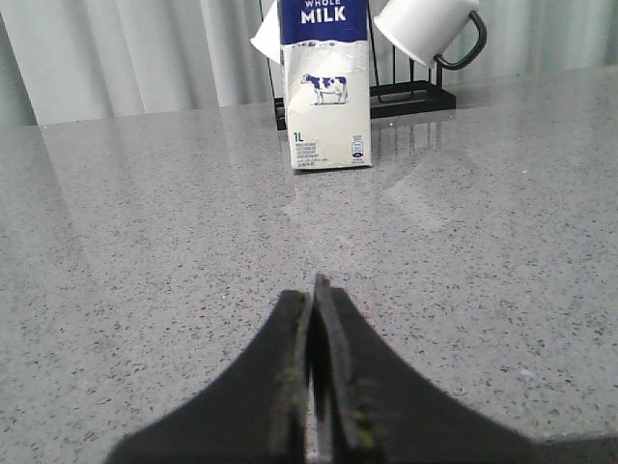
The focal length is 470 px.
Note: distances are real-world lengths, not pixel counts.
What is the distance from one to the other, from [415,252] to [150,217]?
0.694 ft

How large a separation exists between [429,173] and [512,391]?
0.241 meters

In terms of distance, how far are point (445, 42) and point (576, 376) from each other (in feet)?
1.441

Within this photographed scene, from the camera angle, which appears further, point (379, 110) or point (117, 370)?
point (379, 110)

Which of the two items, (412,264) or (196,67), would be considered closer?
(412,264)

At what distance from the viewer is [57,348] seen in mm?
243

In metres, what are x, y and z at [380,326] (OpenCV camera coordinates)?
(0.035, 0.055, 0.232)

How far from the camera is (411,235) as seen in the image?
12.27 inches

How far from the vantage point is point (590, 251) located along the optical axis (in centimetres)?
27.5

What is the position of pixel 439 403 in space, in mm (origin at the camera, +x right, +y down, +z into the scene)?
(18, 26, 65)

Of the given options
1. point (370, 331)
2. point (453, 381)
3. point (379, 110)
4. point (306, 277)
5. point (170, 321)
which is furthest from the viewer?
point (379, 110)

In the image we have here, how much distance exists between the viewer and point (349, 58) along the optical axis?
38.9 cm

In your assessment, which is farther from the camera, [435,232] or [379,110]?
[379,110]

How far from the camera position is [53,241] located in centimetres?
35.8

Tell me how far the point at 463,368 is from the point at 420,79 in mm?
549

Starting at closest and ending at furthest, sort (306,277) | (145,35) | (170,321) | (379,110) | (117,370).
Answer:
(117,370)
(170,321)
(306,277)
(379,110)
(145,35)

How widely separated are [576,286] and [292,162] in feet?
0.825

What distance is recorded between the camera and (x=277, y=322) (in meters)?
0.093

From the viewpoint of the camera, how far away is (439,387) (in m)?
0.195

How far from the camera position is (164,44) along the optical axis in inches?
27.83

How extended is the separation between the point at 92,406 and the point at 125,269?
11.6 centimetres

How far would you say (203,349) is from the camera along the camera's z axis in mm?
230

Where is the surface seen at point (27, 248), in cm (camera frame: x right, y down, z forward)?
(-20.6, 2.6, 35.0)
